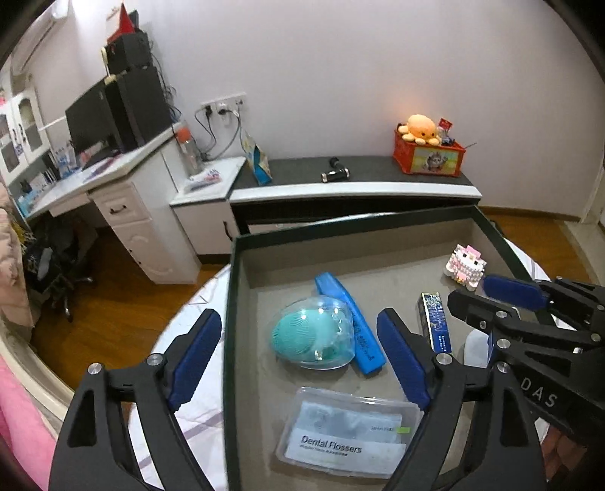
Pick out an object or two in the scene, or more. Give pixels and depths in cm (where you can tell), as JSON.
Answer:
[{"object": "clear-cased teal brush", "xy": [313, 337]}, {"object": "blue case", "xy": [367, 343], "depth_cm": 17.1}]

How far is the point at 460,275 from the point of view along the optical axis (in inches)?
7.69

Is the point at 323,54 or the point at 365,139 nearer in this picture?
the point at 323,54

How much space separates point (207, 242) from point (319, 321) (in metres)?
1.080

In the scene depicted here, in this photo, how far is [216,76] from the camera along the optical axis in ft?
2.810

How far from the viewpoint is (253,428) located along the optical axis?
0.428ft

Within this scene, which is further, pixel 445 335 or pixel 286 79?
pixel 286 79

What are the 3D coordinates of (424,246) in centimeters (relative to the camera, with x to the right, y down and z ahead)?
(14.9, -0.3, 24.2)

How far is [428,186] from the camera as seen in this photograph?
2.913ft

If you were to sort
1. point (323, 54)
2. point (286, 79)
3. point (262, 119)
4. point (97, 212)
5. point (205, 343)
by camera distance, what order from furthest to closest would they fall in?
point (97, 212) → point (262, 119) → point (286, 79) → point (323, 54) → point (205, 343)

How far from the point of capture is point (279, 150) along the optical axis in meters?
1.148

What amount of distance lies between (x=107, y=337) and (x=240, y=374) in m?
1.381

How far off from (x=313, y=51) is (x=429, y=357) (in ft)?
3.822

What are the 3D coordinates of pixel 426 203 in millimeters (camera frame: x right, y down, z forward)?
(564, -198, 889)

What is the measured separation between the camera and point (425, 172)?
3.135 ft

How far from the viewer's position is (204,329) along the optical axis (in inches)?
3.62

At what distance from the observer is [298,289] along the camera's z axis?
0.233 metres

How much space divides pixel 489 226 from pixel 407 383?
8.99 inches
